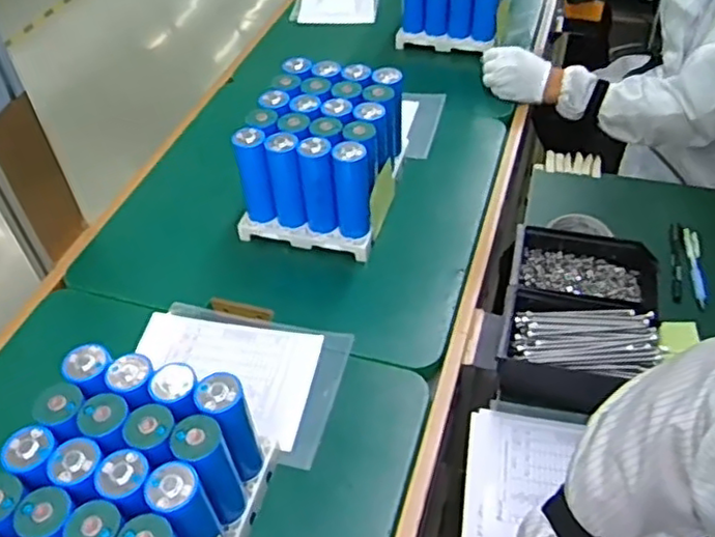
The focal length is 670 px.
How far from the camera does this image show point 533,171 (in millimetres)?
1038

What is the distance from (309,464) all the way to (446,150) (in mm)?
580

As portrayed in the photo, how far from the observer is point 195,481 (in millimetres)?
504

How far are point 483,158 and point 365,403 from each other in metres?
0.489

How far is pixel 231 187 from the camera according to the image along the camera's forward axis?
3.195 ft

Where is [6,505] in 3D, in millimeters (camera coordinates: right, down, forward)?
(-262, 177, 500)

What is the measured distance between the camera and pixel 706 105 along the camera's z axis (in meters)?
0.976

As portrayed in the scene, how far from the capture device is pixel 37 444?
0.531 meters

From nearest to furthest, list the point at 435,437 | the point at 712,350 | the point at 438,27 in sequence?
1. the point at 712,350
2. the point at 435,437
3. the point at 438,27

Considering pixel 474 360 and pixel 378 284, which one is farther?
pixel 378 284

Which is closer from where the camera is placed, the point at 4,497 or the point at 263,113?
the point at 4,497

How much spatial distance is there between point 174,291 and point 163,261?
0.056 m

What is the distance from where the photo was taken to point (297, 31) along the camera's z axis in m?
1.336

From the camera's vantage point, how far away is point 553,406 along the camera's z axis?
0.724 m

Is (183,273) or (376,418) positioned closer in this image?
(376,418)

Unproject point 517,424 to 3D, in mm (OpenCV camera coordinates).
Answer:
(175, 170, 732)

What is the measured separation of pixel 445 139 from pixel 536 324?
42.9 cm

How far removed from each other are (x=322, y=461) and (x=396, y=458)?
7.4 centimetres

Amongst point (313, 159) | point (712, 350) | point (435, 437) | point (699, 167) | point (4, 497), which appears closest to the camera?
point (712, 350)

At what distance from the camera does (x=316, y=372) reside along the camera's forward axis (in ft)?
2.442

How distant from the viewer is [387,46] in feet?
4.185

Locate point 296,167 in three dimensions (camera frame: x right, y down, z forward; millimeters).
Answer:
(-73, -122, 806)

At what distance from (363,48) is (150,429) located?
946 millimetres
